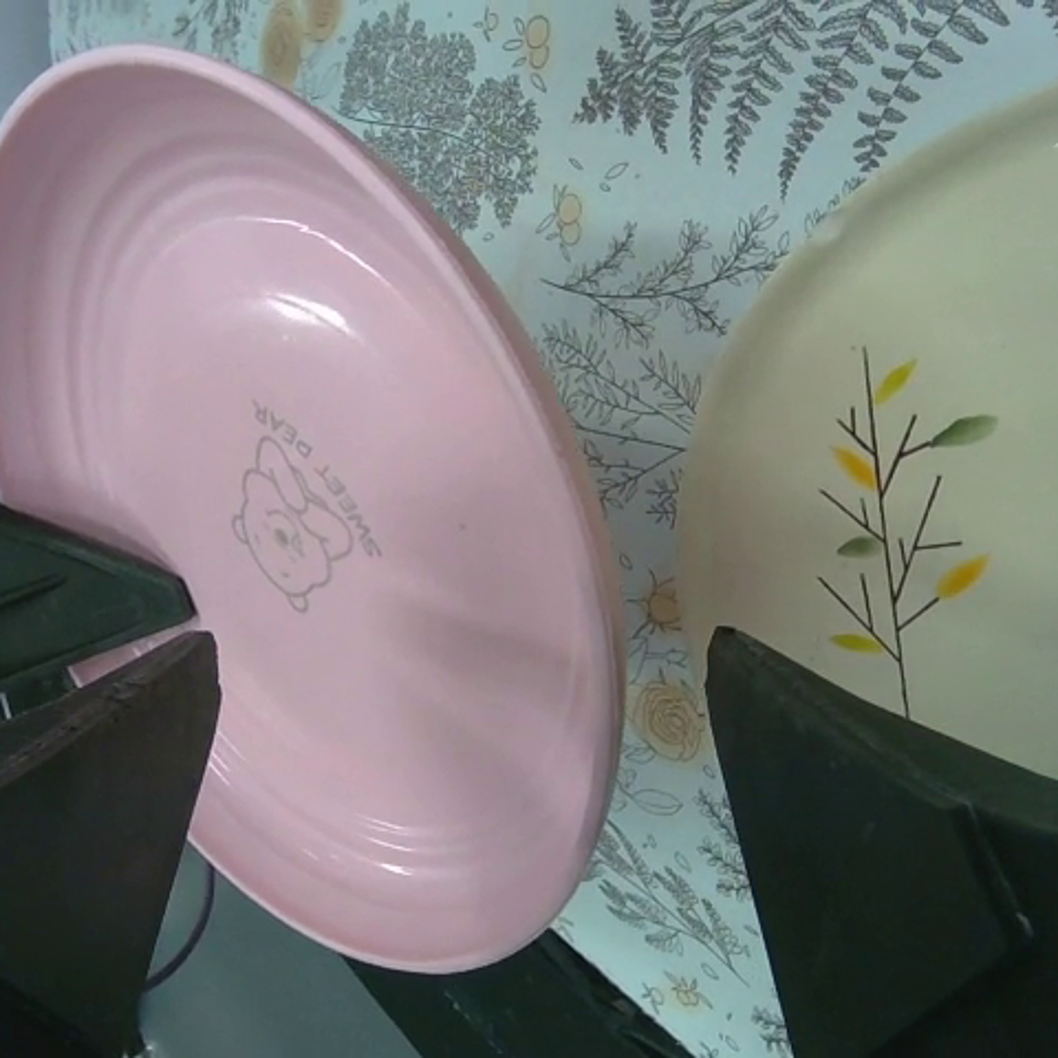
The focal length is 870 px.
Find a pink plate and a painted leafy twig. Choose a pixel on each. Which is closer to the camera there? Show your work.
Pink plate: at (252, 373), depth ≈ 19.2 cm
Painted leafy twig: at (882, 611), depth ≈ 21.4 cm
Compare the depths: 19.2 < 21.4
Closer to the camera: pink plate
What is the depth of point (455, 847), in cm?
18.8
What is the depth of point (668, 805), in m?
0.29
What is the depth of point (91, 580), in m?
0.24
